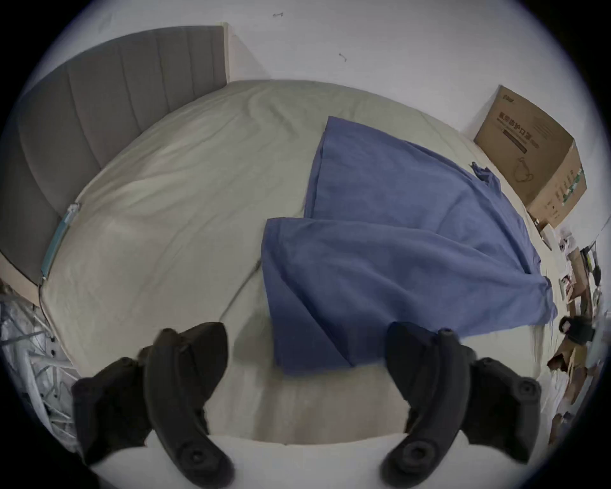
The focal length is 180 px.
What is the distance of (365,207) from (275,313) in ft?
0.476

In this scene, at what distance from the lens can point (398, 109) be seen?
1.724 ft

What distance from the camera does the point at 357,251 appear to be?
0.573 ft

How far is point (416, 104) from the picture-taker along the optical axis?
2.145ft

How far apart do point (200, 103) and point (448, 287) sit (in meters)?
0.760

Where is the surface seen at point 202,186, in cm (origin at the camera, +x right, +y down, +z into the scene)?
(-12.4, -7.2, 18.8)

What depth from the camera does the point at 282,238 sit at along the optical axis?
15.7 cm

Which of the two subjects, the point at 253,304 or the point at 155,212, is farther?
the point at 155,212

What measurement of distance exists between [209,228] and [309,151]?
0.585 feet

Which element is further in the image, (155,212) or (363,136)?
(363,136)

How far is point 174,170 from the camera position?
20.3 centimetres

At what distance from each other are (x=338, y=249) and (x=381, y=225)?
0.059m

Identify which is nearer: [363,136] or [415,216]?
[415,216]

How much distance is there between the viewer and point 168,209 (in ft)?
0.541

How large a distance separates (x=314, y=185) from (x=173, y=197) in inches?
6.76

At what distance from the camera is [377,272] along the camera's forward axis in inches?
6.58

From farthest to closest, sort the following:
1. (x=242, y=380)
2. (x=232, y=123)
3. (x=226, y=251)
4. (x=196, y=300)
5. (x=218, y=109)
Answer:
1. (x=218, y=109)
2. (x=232, y=123)
3. (x=226, y=251)
4. (x=196, y=300)
5. (x=242, y=380)

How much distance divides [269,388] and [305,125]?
380 mm

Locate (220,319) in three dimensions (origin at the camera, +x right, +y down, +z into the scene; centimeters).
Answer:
(-6.2, 5.4, 11.5)

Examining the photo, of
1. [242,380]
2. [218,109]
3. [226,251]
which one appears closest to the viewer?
[242,380]

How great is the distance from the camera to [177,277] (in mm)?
127

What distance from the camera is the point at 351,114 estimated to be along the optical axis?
36.9 centimetres

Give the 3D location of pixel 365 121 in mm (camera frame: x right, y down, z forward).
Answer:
(143, -298, 354)
